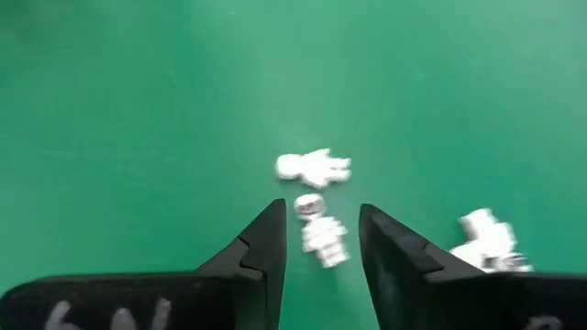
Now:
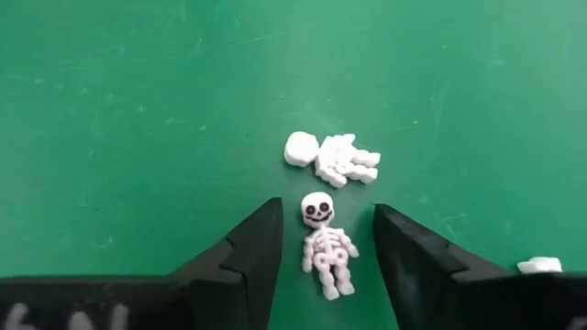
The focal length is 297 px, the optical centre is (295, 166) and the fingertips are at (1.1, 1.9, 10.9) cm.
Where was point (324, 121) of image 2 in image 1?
[303, 143]
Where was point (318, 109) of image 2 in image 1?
[297, 135]
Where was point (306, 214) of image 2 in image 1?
[299, 211]
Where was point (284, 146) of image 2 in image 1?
[275, 165]
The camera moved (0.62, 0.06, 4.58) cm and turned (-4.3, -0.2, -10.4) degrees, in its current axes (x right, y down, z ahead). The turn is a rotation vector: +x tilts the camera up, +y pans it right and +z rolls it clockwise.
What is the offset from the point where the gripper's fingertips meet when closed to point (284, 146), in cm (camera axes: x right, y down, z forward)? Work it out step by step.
Match in image 1: (275, 165)
Lens distortion: too large to triangulate
Depth by eye: about 11.6 cm
Right of the camera = (x - centre x) * depth / focal length = (284 - 295) * 11.6 / 297 = -0.4 cm
Down from the camera = (y - centre y) * depth / focal length = (146 - 166) * 11.6 / 297 = -0.8 cm
From the fingertips = (right, down, depth) - fingertips = (-0.4, -0.8, 11.6) - (1.1, 1.9, 10.9) = (-1.5, -2.7, 0.7) cm
Between the fingers? no
